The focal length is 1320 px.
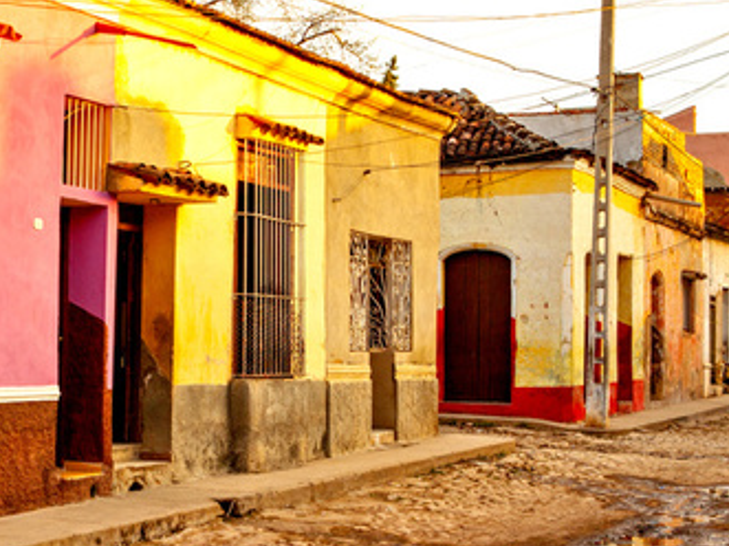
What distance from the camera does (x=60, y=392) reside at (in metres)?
10.8

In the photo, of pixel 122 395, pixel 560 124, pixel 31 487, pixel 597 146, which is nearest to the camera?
pixel 31 487

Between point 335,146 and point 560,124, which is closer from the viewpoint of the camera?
point 335,146

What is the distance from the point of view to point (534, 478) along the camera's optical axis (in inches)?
579

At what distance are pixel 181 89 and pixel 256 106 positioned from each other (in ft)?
4.91

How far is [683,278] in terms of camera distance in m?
31.9

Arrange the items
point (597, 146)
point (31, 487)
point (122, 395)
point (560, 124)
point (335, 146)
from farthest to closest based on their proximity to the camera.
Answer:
point (560, 124), point (597, 146), point (335, 146), point (122, 395), point (31, 487)

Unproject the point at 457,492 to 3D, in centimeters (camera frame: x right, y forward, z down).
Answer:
(93, 1329, 220)

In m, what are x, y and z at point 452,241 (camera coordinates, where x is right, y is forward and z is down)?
(1.49, 23.01, -0.54)

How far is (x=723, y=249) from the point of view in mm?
36332

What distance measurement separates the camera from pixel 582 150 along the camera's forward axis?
22427 millimetres

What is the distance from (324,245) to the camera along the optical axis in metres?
14.8

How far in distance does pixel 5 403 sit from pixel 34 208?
1534mm

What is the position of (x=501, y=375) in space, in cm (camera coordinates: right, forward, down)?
(231, 2277, 175)

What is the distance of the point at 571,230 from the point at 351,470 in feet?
33.3

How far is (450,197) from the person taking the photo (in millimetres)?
23137

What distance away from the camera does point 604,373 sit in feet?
66.4

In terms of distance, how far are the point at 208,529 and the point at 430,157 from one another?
28.6ft

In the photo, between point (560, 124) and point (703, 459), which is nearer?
point (703, 459)

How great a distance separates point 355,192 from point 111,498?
6060mm

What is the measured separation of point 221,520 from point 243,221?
11.7 feet

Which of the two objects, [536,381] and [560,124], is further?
[560,124]

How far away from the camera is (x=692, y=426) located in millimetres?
24737
